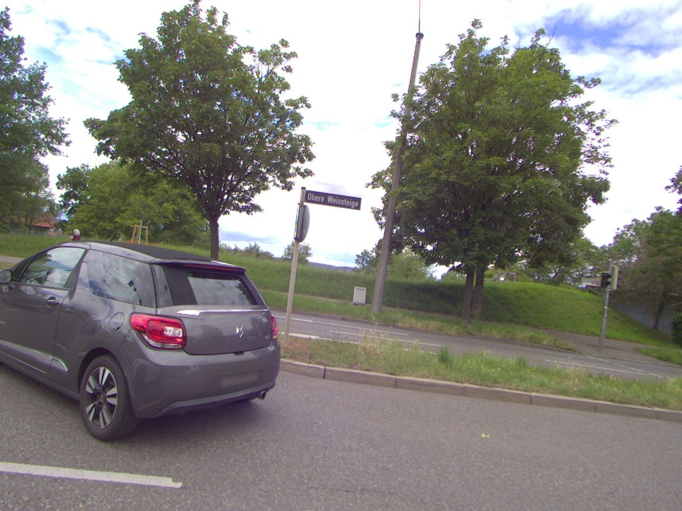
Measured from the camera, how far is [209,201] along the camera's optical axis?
14.9 m

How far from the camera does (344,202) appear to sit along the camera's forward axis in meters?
6.98

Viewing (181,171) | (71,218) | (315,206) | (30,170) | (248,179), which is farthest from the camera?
(71,218)

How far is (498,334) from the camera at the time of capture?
15.7 meters

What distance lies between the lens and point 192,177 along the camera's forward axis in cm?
1526

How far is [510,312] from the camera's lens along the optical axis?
945 inches

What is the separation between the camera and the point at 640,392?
709cm

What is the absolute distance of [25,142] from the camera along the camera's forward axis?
22393mm

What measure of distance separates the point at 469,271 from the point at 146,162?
1331cm

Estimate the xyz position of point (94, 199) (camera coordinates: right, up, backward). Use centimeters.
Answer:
(-2892, 630, -4849)

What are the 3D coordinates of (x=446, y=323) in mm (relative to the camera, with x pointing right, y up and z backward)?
(4299, -2693, -17334)

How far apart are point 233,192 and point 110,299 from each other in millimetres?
13273

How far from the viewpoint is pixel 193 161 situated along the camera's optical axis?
1270cm

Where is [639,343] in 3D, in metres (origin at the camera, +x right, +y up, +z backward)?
(15.53, -4.45, -22.43)

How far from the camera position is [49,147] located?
24772 mm

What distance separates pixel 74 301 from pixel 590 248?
75.5 m

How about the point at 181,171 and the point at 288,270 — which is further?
the point at 288,270

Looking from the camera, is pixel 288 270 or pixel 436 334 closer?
pixel 436 334

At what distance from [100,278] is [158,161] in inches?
528

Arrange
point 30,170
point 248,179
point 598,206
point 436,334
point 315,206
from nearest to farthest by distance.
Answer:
point 315,206 → point 436,334 → point 248,179 → point 598,206 → point 30,170

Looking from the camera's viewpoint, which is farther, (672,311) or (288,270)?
(672,311)

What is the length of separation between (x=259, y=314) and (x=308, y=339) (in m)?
5.75

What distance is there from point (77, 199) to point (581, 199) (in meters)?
63.1
